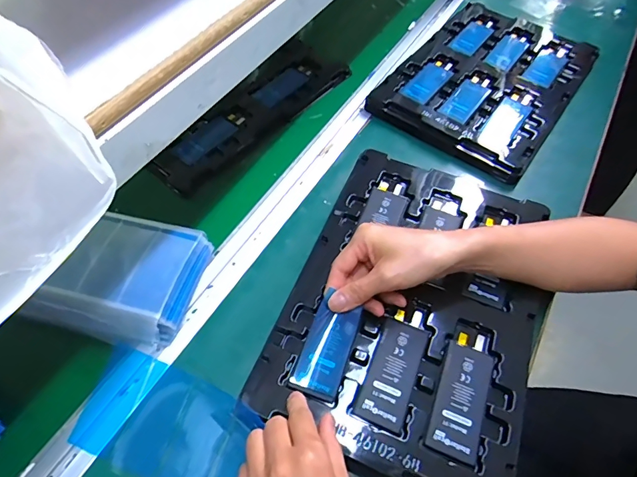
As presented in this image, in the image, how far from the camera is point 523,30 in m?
0.676

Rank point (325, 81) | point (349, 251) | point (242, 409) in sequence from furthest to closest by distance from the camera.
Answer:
point (325, 81)
point (349, 251)
point (242, 409)

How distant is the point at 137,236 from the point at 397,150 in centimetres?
34.9

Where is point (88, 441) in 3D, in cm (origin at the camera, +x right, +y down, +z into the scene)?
(-20.1, 17.7, 36.0)

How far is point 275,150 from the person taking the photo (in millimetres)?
566

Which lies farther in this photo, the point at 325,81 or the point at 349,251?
the point at 325,81

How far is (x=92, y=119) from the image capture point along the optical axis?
0.835 ft

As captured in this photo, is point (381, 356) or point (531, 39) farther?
point (531, 39)

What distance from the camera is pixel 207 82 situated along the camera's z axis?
1.048 ft

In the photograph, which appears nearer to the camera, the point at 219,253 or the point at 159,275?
the point at 159,275

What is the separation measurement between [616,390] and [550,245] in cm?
29.1

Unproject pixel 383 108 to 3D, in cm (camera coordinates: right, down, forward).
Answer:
(9.1, -18.2, 57.6)

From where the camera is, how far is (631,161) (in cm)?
126.5

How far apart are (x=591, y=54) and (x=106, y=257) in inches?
29.75

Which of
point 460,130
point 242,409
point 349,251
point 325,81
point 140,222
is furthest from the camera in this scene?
point 325,81

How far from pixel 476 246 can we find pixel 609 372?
32.2cm

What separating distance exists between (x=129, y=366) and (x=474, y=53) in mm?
648

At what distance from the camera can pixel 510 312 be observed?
40.6cm

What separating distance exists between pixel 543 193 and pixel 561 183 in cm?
2.5

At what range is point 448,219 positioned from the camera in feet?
1.532

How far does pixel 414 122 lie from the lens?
563 millimetres

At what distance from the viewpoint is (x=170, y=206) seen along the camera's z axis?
0.508m

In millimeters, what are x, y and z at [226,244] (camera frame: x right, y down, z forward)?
(-107, 7, 480)
